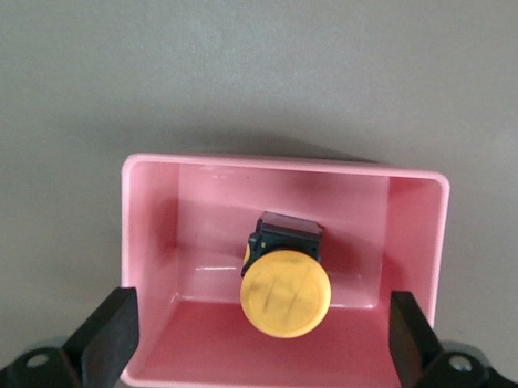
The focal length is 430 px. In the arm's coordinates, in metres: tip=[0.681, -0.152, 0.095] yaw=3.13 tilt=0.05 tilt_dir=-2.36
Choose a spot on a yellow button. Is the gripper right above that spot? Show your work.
Yellow button: at (286, 294)
Going straight down, the gripper lands at: (268, 283)
Offset right in the picture ≈ 0.007 m
Offset up in the picture ≈ -0.005 m
Picture right, in the arm's axes = (cos(yaw), sin(yaw)) = (cos(3.13), sin(3.13)) = (-1.000, 0.012)
Picture up, in the arm's axes = (-sin(yaw), cos(yaw)) = (-0.012, -1.000)
Move = offset right × picture right + offset up × picture up = 0.007 × (-1.000, 0.012) + (-0.005) × (-0.012, -1.000) = (-0.007, 0.005) m
New position = tip + move = (0.681, -0.152) + (-0.007, 0.005) = (0.674, -0.147) m
Distance to move = √((-0.007)² + 0.005²) = 0.009 m
Lined up (within 0.02 m)? 0.009 < 0.02, so yes
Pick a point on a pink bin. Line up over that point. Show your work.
Pink bin: at (421, 220)
Going straight down, the gripper lands at: (268, 283)
Offset right in the picture ≈ 0.076 m
Offset up in the picture ≈ 0.017 m
Picture right, in the arm's axes = (cos(yaw), sin(yaw)) = (cos(3.13), sin(3.13)) = (-1.000, 0.012)
Picture up, in the arm's axes = (-sin(yaw), cos(yaw)) = (-0.012, -1.000)
Move = offset right × picture right + offset up × picture up = 0.076 × (-1.000, 0.012) + 0.017 × (-0.012, -1.000) = (-0.076, -0.016) m
New position = tip + move = (0.681, -0.152) + (-0.076, -0.016) = (0.605, -0.168) m
Distance to move = √((-0.076)² + (-0.016)²) = 0.078 m
Lined up before moving (within 0.02 m)? 0.078 ≥ 0.02, so no
